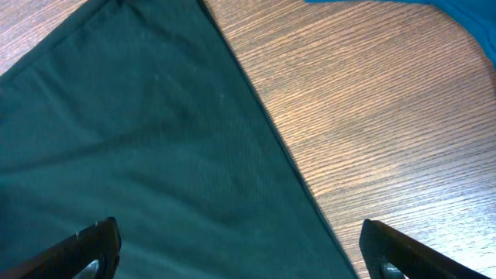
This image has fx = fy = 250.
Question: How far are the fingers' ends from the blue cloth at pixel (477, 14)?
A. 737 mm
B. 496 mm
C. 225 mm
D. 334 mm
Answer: C.

